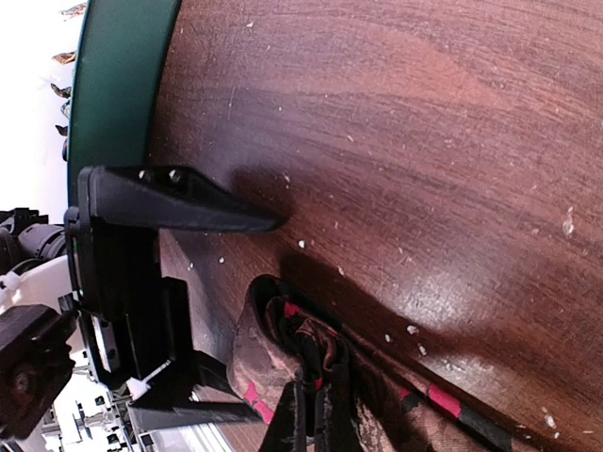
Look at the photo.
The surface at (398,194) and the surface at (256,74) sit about 9.5 cm from each other.
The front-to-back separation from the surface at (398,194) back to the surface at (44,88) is 20.4 cm.
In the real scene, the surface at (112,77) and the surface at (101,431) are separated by 359.3 cm, point to point.
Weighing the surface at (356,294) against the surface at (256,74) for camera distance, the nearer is the surface at (356,294).
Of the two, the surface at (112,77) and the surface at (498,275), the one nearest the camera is the surface at (498,275).
